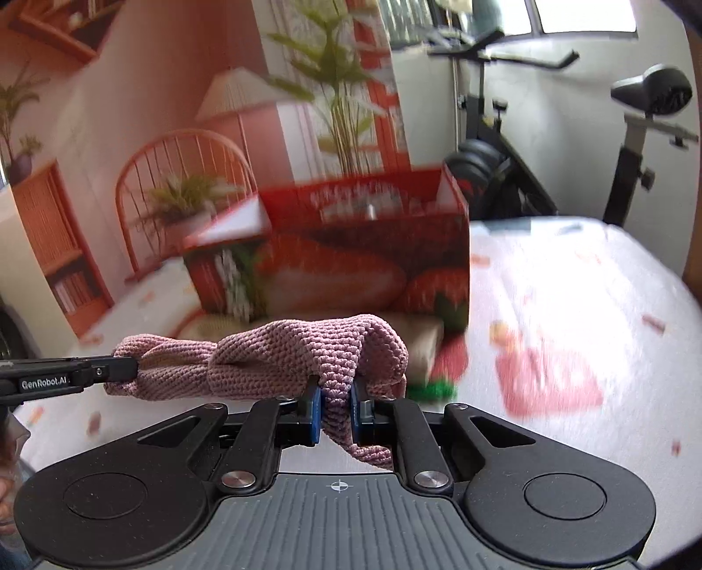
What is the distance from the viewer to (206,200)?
841mm

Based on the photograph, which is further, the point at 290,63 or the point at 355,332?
the point at 290,63

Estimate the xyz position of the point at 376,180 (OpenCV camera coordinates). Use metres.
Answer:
(0.061, -0.190, 0.467)

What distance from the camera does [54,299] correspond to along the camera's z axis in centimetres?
76.9

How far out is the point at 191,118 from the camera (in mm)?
717

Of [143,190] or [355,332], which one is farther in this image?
[143,190]

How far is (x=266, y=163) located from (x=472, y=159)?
0.709 meters

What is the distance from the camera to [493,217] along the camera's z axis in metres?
1.031

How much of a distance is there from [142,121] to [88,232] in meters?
0.353

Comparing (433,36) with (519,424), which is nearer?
(519,424)

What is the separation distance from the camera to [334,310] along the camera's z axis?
0.337m

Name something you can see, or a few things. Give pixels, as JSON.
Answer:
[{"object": "exercise bike", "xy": [650, 123]}]

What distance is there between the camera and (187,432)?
79 millimetres

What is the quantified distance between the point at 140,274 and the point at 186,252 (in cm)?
66.9

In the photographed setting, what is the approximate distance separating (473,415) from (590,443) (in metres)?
0.189

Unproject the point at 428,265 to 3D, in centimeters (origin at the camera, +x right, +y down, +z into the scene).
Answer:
(8.4, -3.8, 28.7)

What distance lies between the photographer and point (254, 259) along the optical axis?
1.069 feet

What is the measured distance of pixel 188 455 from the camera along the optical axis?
6.3cm
